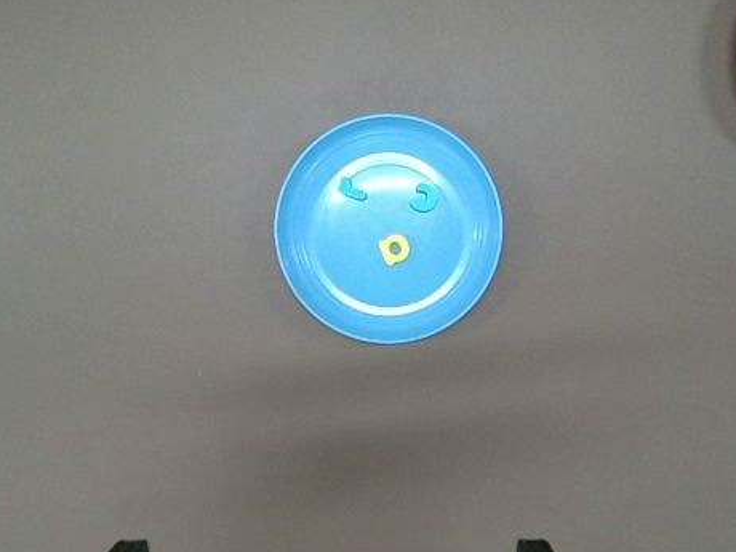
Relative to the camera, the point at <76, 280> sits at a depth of 57.1 cm.
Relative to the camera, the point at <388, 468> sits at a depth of 57.9 cm.
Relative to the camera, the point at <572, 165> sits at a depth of 56.0 cm.
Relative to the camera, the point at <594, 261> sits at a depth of 56.6 cm.
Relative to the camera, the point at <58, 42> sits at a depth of 55.7 cm.
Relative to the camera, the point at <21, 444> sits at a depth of 58.1 cm.
